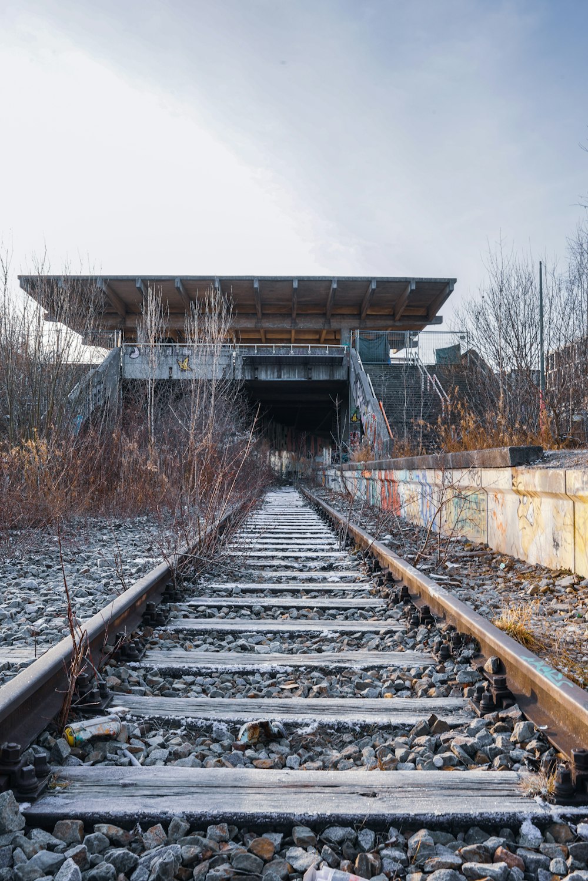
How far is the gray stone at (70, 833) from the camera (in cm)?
157.8
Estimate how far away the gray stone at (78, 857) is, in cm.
147.9
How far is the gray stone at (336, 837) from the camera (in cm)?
157.7
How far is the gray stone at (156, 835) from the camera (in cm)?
156.2
